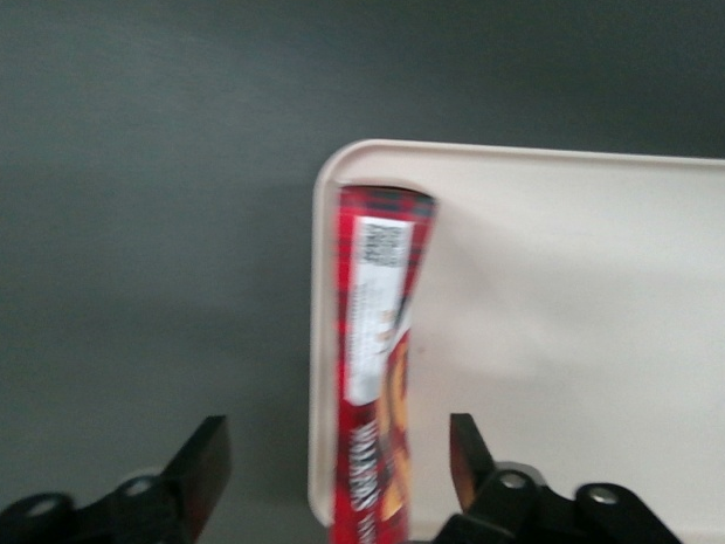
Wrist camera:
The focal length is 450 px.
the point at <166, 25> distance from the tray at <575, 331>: 11.8 in.
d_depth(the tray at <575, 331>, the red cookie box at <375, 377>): 4.2 in.
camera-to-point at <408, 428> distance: 11.8 in.
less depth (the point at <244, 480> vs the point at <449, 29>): The point at <449, 29>.
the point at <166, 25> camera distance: 9.8 in.
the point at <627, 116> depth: 10.1 in.
